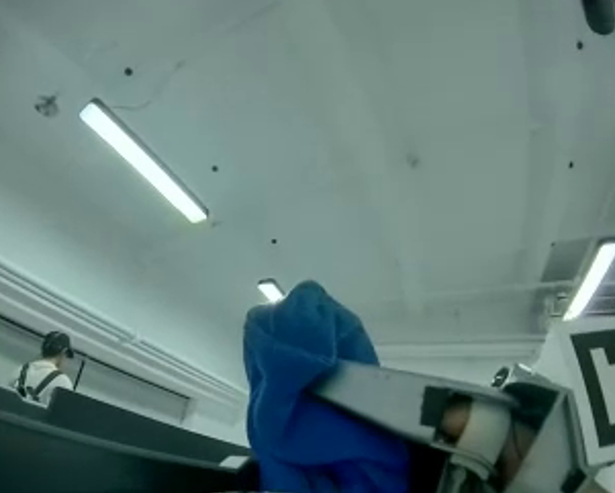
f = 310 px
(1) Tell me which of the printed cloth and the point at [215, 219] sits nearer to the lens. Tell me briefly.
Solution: This image doesn't seem to have a printed cloth in it.
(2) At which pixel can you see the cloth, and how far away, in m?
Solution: [303, 387], 0.16 meters
